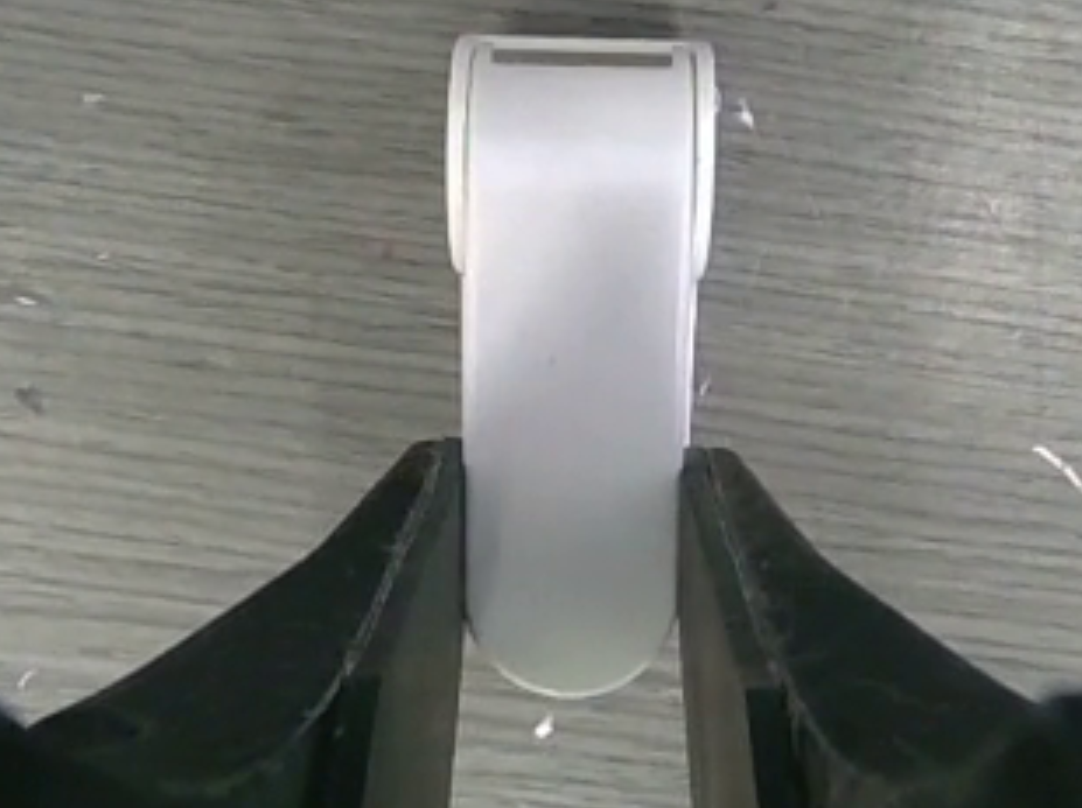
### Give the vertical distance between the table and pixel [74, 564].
approximately 0.0 centimeters

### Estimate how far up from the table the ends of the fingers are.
approximately 2.5 centimeters

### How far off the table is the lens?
approximately 16.3 centimeters

